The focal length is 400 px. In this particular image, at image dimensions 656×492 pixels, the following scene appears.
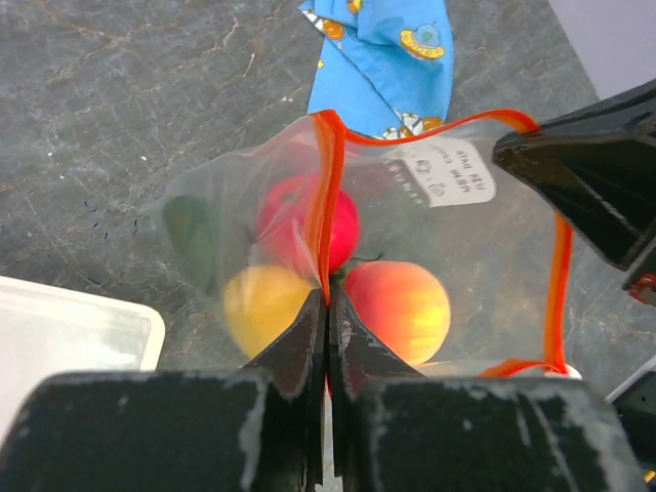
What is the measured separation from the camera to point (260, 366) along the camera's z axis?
8.0cm

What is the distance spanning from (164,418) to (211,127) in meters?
0.422

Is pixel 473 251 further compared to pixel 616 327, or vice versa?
pixel 616 327

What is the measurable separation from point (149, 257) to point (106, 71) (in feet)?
0.633

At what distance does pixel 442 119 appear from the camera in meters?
0.482

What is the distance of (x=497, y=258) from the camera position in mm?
487

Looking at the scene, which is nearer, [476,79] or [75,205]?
[75,205]

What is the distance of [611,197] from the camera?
0.525 feet

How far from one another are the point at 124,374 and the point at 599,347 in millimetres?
609

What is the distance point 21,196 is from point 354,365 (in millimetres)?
397

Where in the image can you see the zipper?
(328, 205)

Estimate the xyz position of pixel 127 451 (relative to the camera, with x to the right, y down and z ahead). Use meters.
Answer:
(-0.016, 0.016, 0.030)

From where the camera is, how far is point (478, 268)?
0.476m

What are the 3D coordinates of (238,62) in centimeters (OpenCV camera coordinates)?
(-10.5, -20.1, 43.6)

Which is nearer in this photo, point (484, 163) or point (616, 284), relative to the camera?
point (484, 163)

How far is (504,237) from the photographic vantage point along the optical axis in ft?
1.628

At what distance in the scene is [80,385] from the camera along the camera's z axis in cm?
3.3

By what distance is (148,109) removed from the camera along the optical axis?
1.306ft
